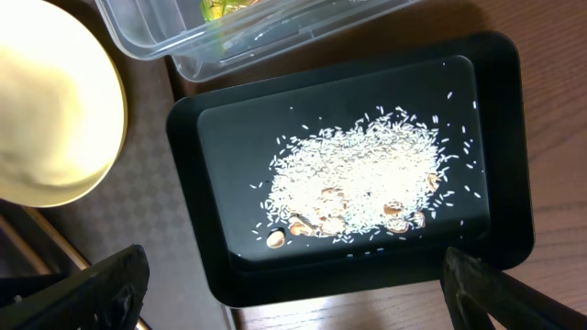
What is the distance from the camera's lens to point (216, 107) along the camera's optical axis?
0.269 m

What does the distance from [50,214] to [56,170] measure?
4.8cm

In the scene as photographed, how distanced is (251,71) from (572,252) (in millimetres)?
336

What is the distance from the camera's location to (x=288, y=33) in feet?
0.822

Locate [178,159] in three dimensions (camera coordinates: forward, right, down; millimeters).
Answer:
(249, -94, -3)

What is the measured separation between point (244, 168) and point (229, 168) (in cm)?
1.4

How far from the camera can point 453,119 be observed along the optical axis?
0.839 ft

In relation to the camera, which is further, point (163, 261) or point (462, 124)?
point (163, 261)

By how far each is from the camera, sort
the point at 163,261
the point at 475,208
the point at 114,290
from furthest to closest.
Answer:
the point at 163,261
the point at 475,208
the point at 114,290

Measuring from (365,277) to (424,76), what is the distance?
18.4 centimetres

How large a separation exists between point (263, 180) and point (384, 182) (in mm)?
110

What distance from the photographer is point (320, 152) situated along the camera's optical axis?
268 millimetres

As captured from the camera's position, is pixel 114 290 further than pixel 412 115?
No

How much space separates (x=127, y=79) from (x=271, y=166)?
0.155 meters

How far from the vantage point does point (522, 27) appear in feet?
0.795

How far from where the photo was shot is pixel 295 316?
0.997 feet

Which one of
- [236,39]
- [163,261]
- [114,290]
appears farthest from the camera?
[163,261]

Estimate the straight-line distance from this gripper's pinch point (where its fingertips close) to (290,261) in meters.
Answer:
0.205

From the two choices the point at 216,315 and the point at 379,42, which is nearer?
the point at 379,42

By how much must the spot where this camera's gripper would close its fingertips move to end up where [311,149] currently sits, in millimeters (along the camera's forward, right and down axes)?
(174, 19, -47)

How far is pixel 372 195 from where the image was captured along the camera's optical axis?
27.1 cm

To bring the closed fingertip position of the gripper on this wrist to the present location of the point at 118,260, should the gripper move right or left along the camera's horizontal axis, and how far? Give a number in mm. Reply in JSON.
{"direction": "left", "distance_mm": 48}

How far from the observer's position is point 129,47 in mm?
169

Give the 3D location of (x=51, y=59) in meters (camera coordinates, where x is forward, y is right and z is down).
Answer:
(0.271, -0.220, -0.096)

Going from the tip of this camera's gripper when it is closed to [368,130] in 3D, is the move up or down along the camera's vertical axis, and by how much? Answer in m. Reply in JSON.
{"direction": "up", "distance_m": 0.064}

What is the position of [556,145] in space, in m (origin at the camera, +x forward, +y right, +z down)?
(0.256, 0.231, -0.016)

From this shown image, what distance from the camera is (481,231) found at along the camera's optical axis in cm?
27.2
